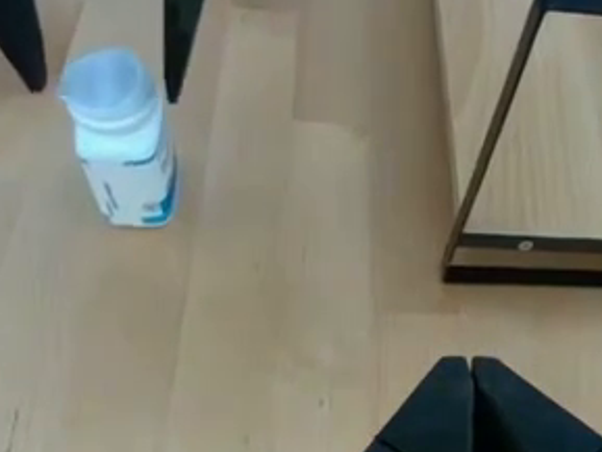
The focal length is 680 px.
What depth does the camera see the spot at (400, 63) at? A rough figure will do. Answer: ~18 inches
From the camera, how far is the spot at (278, 32)? A rough figure will do. Answer: ~19 inches
In terms of depth, which comes first from the camera: the spot at (459, 59) or the spot at (84, 26)? Answer: the spot at (459, 59)
Is the distance from the camera to the spot at (1, 365) greater than the distance to the spot at (432, 126)? Answer: nope
How far away does the spot at (211, 194) sit from the point where this was shot? A rough figure will do. Answer: ~16 inches
Distance, the spot at (84, 26) to the spot at (432, 126)? A rough figure will do. Answer: ~9 inches
For the log: distance between the spot at (211, 194) and the spot at (400, 63)? A rough figure will do. Answer: ~6 inches
What distance is there between the spot at (1, 365) and the spot at (459, 59)? A rough figure will do. Answer: ~11 inches
